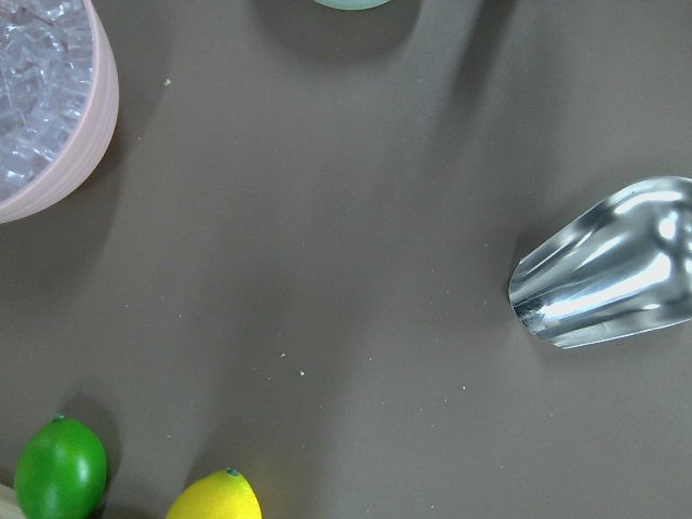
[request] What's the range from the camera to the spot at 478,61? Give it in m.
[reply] 0.387 metres
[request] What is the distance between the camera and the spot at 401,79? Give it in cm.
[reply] 38.6 centimetres
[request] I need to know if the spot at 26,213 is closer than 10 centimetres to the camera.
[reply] no
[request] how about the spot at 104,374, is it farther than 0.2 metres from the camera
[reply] yes
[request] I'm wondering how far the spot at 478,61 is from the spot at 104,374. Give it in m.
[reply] 0.369 metres
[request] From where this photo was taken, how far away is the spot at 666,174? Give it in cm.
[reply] 37.6 centimetres
